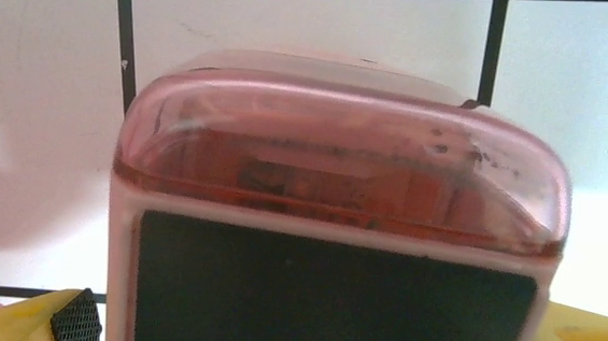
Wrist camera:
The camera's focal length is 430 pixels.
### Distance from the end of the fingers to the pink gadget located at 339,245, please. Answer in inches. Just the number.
1.8

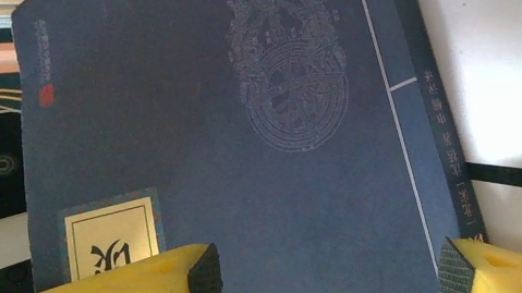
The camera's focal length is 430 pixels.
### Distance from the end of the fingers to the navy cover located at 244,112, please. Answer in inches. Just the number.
2.4

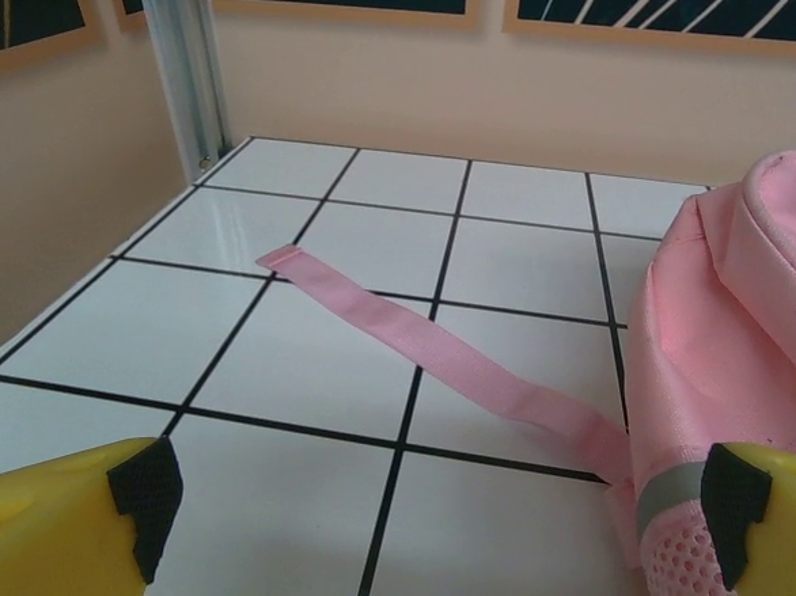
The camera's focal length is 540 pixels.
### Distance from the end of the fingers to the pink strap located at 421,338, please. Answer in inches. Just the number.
7.5

